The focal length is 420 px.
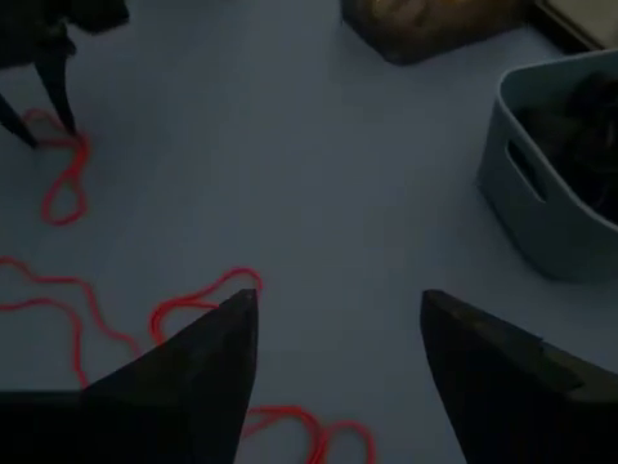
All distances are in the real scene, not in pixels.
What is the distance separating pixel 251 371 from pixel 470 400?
0.153 ft

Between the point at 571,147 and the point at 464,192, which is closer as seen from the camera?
the point at 571,147

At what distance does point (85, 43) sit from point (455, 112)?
1.250ft

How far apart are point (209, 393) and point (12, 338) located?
262 millimetres

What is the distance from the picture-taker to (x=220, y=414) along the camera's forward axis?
73mm

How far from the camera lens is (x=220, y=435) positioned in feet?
0.241

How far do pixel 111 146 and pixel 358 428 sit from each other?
11.55 inches

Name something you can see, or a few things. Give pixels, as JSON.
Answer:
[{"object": "mid-table bands", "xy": [205, 297]}]

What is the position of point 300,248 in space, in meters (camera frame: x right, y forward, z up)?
(-0.006, 0.299, -0.011)

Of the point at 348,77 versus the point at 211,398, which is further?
the point at 348,77

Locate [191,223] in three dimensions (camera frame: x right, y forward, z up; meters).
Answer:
(-0.087, 0.311, 0.006)

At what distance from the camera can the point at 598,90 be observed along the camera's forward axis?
299 millimetres

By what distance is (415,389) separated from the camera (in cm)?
24.6

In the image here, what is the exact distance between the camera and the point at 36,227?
0.307 meters

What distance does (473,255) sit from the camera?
0.974 ft

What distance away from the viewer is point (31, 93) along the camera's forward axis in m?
0.390

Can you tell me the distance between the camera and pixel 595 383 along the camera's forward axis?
2.38 inches

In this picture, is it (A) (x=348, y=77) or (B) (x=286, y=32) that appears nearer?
(A) (x=348, y=77)
